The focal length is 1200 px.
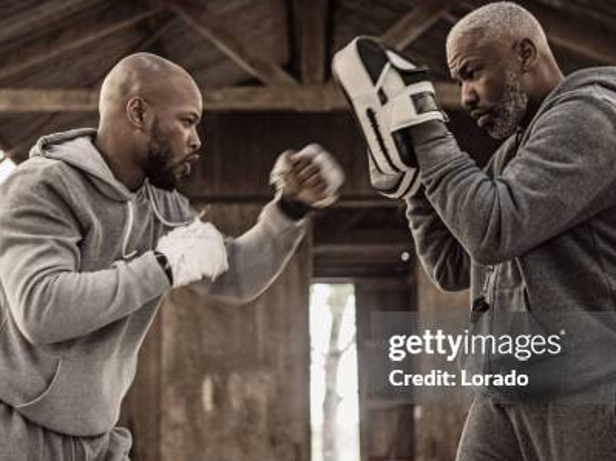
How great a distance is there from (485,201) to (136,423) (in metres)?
9.00

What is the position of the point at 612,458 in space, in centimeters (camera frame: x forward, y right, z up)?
(246, 62, -47)

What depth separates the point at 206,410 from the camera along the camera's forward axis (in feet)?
36.4

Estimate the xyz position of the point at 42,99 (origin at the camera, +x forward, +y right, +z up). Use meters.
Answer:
(9.38, -2.09, 1.03)

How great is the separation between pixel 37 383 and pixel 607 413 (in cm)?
127

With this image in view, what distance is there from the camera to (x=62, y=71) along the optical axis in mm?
10404

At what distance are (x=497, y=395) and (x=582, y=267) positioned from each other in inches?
14.3

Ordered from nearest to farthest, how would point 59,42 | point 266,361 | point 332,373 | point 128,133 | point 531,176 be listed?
1. point 531,176
2. point 128,133
3. point 59,42
4. point 266,361
5. point 332,373

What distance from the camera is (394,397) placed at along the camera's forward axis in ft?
11.6

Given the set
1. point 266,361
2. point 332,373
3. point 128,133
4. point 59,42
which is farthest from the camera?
point 332,373

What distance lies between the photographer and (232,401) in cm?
1110

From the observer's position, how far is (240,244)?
3.17m

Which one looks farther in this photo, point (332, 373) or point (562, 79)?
point (332, 373)

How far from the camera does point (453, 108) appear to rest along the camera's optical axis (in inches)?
435

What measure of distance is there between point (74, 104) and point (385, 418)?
8.52 meters

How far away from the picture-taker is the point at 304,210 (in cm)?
313

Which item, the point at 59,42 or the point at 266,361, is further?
the point at 266,361

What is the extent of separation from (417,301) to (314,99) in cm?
300

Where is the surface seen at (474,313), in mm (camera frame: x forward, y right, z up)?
(2878, 400, -200)

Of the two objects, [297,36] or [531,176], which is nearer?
[531,176]

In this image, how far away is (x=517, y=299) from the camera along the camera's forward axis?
106 inches

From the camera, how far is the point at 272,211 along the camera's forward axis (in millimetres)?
3151

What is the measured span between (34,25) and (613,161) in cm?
741
